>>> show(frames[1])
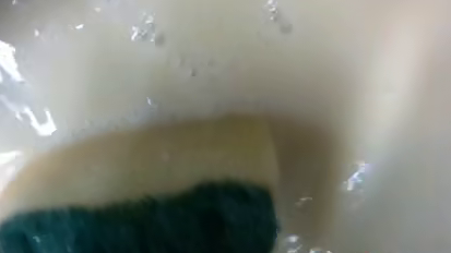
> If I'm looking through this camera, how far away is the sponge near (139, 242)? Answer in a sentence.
It's 2.9 inches away.
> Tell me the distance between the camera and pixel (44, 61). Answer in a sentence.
It's about 2.8 inches away.
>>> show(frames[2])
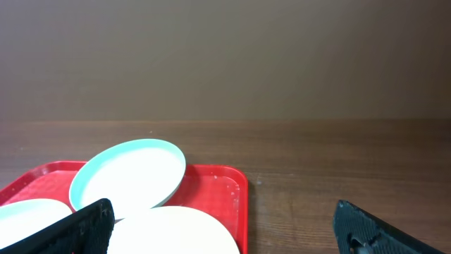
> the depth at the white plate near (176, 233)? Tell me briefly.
11.5 inches from the camera.
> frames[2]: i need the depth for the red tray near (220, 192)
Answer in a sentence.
That's 14.5 inches.
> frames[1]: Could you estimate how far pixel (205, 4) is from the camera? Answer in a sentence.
Its depth is about 2.8 inches.
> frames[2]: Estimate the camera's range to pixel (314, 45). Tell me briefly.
20.7 inches from the camera.
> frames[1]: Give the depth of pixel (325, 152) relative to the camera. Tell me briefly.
Around 3.3 inches.
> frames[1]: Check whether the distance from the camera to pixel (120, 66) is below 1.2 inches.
Nope.
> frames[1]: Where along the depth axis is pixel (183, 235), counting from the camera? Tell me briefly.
Roughly 2.9 inches.
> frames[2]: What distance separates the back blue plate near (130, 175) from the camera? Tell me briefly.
Estimated at 16.0 inches.
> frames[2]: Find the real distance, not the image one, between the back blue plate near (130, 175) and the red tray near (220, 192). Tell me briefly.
Close to 6.5 inches.
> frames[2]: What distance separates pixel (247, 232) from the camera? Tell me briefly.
Looks like 11.4 inches.
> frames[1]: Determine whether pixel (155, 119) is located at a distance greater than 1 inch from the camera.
Yep.
